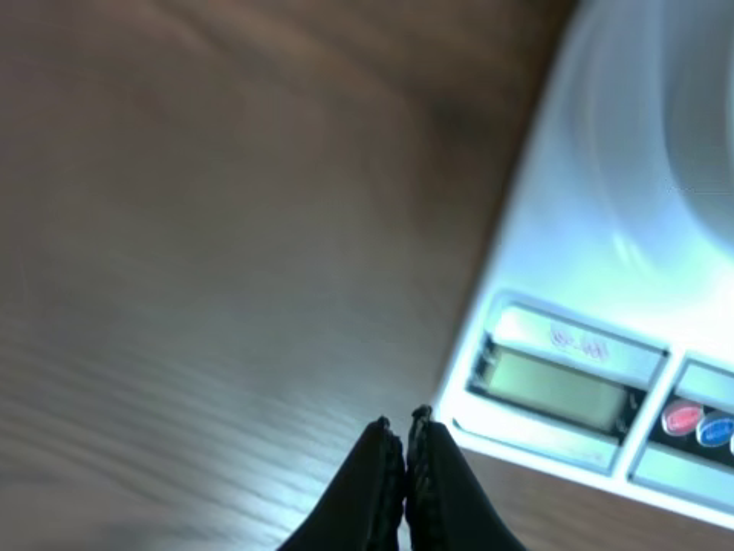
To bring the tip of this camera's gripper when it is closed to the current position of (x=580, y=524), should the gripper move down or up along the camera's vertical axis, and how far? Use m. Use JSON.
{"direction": "down", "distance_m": 0.071}

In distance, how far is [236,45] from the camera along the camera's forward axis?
0.19 metres

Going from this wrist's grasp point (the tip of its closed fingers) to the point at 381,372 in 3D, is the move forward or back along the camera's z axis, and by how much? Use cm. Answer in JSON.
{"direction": "forward", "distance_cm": 10.5}

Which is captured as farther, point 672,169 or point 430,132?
point 430,132

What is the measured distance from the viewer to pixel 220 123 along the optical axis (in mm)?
193

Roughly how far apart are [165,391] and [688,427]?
0.672 ft

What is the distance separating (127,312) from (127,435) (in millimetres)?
50

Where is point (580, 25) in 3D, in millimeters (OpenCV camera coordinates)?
(75, -88, 167)

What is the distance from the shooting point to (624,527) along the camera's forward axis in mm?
201

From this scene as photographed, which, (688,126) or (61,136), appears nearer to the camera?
(688,126)

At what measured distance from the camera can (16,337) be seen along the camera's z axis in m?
0.21

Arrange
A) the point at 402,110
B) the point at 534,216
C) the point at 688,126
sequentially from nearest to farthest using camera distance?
the point at 688,126
the point at 534,216
the point at 402,110

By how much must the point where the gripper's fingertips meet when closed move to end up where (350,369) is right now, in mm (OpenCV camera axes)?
(-13, 4, 106)

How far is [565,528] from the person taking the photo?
0.20m

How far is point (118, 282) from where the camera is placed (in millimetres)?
202

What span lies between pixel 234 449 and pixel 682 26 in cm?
22.0

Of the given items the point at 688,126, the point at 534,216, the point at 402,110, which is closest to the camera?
the point at 688,126

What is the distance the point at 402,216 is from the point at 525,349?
0.223 ft

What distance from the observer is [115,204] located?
199 mm

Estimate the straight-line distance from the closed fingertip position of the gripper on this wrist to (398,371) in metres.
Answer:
0.10

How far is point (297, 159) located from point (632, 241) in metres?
0.13

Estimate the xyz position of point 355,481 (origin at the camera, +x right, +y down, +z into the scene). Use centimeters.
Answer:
(-0.1, 2.8, 6.9)

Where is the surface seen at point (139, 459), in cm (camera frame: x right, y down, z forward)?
(-9.2, 7.5, 20.9)

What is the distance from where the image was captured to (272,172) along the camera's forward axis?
0.19 metres

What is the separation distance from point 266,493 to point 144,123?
155mm

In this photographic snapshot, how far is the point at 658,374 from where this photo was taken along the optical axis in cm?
17.4

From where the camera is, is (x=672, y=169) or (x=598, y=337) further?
(x=598, y=337)
